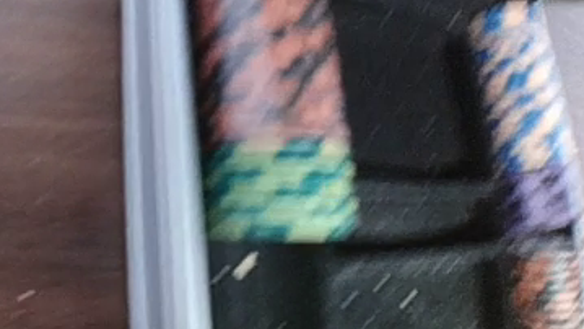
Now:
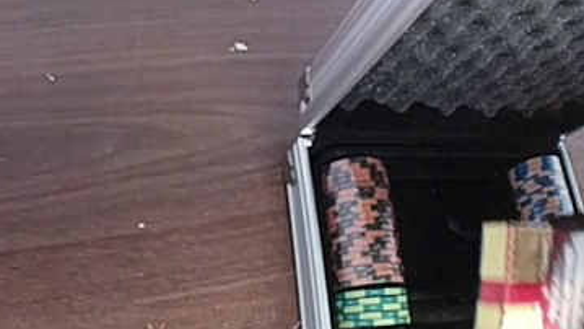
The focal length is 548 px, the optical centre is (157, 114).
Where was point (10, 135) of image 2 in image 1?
out of view
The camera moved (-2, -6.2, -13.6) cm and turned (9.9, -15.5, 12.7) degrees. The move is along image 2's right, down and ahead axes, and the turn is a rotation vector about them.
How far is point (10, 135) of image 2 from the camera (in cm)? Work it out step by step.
Same point in image 1: out of view, so can't triangulate
Depth by eye ≈ 31.5 cm
